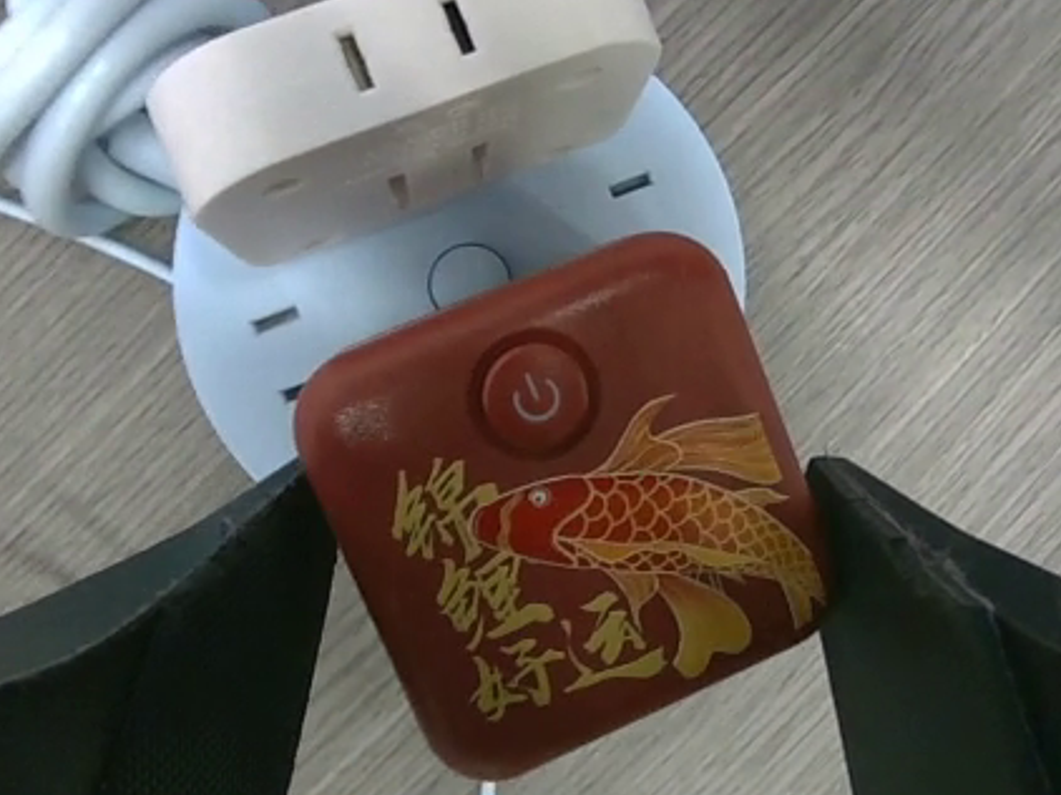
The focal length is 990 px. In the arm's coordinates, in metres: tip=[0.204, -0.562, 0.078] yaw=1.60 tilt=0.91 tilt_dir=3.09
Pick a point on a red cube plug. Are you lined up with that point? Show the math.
Red cube plug: at (559, 501)
Where the gripper would land if lowered vertically: (578, 476)
Gap right in the image ≈ -0.005 m
Gap up in the image ≈ 0.000 m
Image right, in the arm's axes = (cos(yaw), sin(yaw)) = (cos(1.60), sin(1.60)) = (-0.029, 1.000)
Image up, in the arm's axes = (-sin(yaw), cos(yaw)) = (-1.000, -0.029)
Move = gap right · image right + gap up · image up = -0.005 · (-0.029, 1.000) + 0.000 · (-1.000, -0.029) = (0.000, -0.005) m
Goal = tip + move = (0.204, -0.562) + (0.000, -0.005) = (0.204, -0.567) m
Length of the move = √(0.000² + (-0.005)²) = 0.005 m
Lined up (within 0.02 m)? 0.005 < 0.02, so yes
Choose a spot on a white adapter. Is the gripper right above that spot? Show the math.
White adapter: at (398, 86)
Where the gripper would land if lowered vertically: (578, 476)
Gap right in the image ≈ -0.024 m
Gap up in the image ≈ 0.048 m
Image right, in the arm's axes = (cos(yaw), sin(yaw)) = (cos(1.60), sin(1.60)) = (-0.029, 1.000)
Image up, in the arm's axes = (-sin(yaw), cos(yaw)) = (-1.000, -0.029)
Move = gap right · image right + gap up · image up = -0.024 · (-0.029, 1.000) + 0.048 · (-1.000, -0.029) = (-0.047, -0.025) m
Goal = tip + move = (0.204, -0.562) + (-0.047, -0.025) = (0.157, -0.587) m
Length of the move = √((-0.047)² + (-0.025)²) = 0.053 m
Lined up (within 0.02 m)? 0.053 ≥ 0.02, so no
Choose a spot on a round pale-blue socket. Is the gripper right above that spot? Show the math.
Round pale-blue socket: at (662, 174)
Where the gripper would land if lowered vertically: (578, 476)
Gap right in the image ≈ 0.018 m
Gap up in the image ≈ 0.052 m
Image right, in the arm's axes = (cos(yaw), sin(yaw)) = (cos(1.60), sin(1.60)) = (-0.029, 1.000)
Image up, in the arm's axes = (-sin(yaw), cos(yaw)) = (-1.000, -0.029)
Move = gap right · image right + gap up · image up = 0.018 · (-0.029, 1.000) + 0.052 · (-1.000, -0.029) = (-0.053, 0.016) m
Goal = tip + move = (0.204, -0.562) + (-0.053, 0.016) = (0.151, -0.546) m
Length of the move = √((-0.053)² + 0.016²) = 0.055 m
Lined up (within 0.02 m)? 0.055 ≥ 0.02, so no
